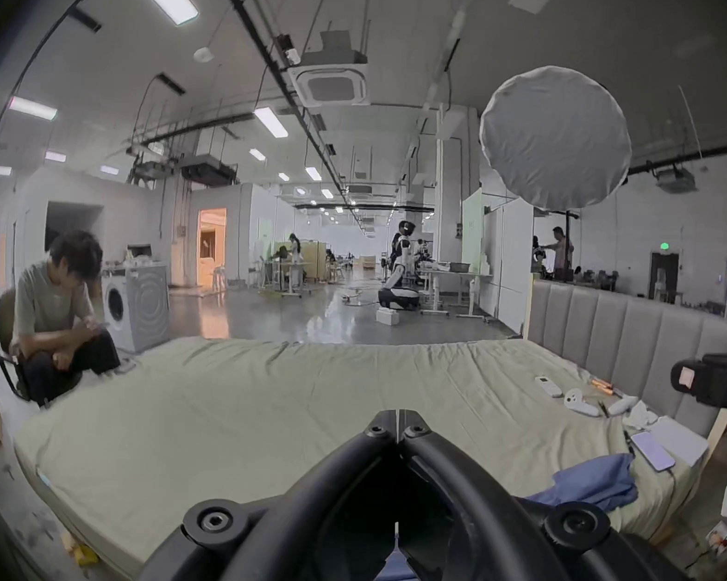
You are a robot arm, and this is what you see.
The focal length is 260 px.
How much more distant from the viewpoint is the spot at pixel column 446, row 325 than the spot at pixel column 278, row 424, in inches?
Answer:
111.8
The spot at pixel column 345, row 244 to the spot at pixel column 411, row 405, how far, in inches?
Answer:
270.0
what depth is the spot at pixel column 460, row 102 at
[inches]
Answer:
200.8
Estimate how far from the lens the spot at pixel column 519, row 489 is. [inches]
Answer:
14.0
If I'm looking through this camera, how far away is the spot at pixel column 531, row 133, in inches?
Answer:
39.9
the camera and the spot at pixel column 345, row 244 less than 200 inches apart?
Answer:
no
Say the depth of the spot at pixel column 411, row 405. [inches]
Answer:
28.1
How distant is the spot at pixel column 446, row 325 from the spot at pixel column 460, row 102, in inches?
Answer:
216.1
